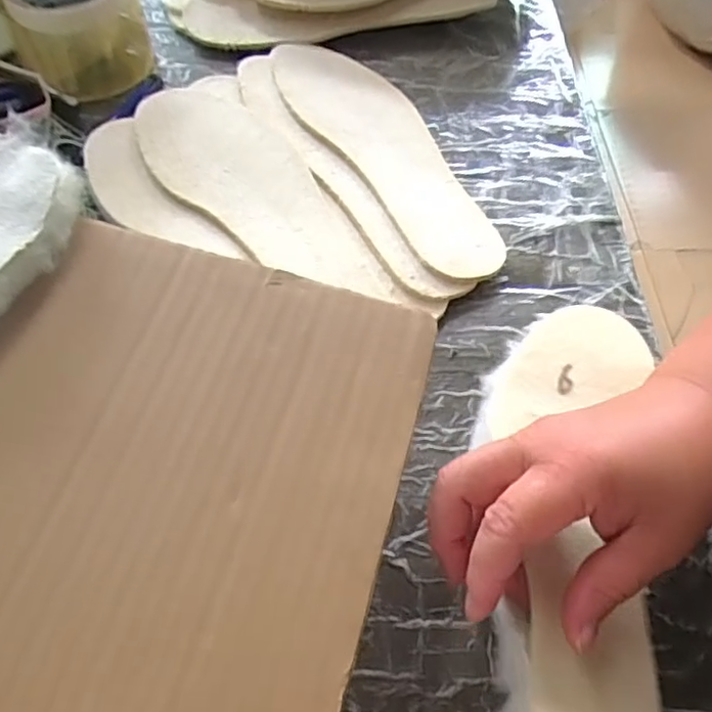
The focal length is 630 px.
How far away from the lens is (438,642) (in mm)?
309

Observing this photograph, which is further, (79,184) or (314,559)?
(79,184)

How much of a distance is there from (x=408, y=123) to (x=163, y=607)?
396 millimetres

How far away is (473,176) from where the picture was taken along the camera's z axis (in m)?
0.474

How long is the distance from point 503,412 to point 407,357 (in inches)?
3.60

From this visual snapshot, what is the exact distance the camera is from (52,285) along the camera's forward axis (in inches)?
11.11

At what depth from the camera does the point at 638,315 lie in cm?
40.8

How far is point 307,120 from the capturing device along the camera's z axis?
1.535ft

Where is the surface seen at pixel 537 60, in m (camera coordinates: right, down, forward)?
(0.160, -0.261, 0.554)

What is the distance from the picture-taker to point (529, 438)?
255 mm

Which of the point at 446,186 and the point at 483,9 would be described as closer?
the point at 446,186

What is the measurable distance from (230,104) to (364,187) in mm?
120

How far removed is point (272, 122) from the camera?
0.461m

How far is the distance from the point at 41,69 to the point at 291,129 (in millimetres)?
193

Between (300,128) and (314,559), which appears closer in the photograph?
(314,559)

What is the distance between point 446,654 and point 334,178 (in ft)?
1.015

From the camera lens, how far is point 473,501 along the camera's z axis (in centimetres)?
25.5

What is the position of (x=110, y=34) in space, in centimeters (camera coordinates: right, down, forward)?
(-17.8, -23.4, 45.7)

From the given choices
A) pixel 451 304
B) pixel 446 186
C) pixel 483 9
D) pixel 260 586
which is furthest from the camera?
pixel 483 9

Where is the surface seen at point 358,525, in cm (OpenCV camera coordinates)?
(0.1, 6.6, 24.6)

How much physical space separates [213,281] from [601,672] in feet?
0.789

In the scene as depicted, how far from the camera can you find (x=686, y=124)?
1762 mm

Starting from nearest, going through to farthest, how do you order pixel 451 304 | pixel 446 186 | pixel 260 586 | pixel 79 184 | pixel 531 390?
pixel 260 586, pixel 79 184, pixel 531 390, pixel 451 304, pixel 446 186
